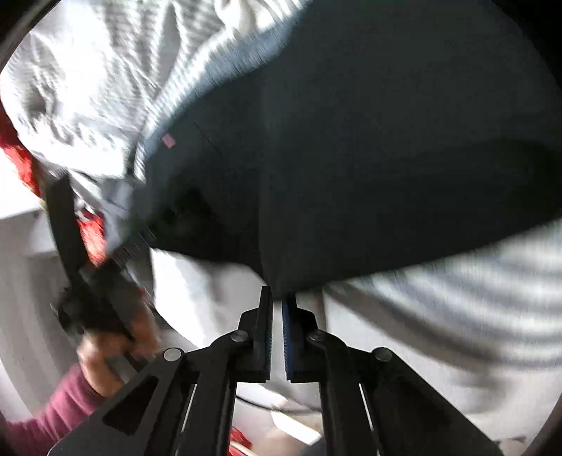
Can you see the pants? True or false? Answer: True.
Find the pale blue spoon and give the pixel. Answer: No pale blue spoon in this image.
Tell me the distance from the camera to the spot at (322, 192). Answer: 12.3cm.
